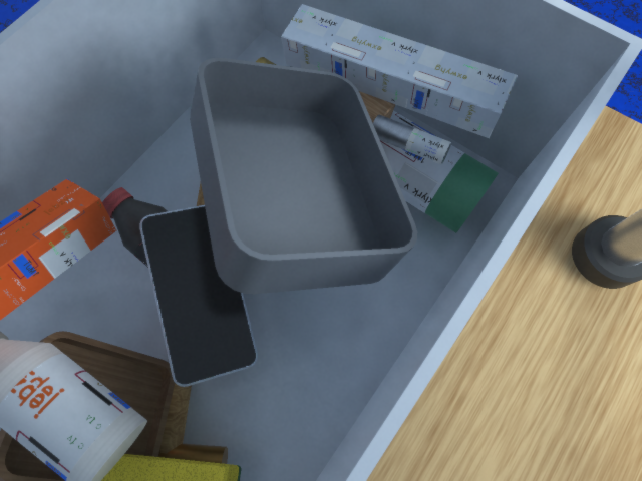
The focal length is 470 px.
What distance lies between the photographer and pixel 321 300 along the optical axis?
1.653 ft

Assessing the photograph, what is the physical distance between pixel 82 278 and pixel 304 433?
0.967 ft

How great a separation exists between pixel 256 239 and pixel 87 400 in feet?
0.527

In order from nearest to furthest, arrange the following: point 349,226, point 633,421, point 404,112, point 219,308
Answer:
1. point 349,226
2. point 219,308
3. point 633,421
4. point 404,112

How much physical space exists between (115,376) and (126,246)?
121 millimetres

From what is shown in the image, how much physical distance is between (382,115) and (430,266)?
17.7 cm

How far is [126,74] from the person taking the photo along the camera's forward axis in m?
0.474

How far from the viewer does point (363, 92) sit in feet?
1.457

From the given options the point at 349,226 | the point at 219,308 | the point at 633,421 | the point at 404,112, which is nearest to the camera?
the point at 349,226

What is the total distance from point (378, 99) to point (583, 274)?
0.959 feet

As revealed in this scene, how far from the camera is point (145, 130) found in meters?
0.547

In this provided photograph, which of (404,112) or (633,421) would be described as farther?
(404,112)

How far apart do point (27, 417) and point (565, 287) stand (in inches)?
19.91

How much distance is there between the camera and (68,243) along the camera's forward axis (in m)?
0.357

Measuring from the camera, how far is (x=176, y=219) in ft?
1.431

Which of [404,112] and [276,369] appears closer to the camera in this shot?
[276,369]

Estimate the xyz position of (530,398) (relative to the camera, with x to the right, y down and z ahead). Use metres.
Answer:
(0.211, 0.159, 0.470)

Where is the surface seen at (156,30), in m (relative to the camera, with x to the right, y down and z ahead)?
(-0.167, -0.213, 0.473)

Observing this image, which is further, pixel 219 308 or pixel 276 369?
pixel 276 369

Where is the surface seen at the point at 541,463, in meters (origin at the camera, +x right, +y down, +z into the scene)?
(0.213, 0.215, 0.450)

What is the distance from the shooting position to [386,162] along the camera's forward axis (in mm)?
368

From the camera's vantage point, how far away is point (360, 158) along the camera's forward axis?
401 mm

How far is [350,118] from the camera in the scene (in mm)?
414
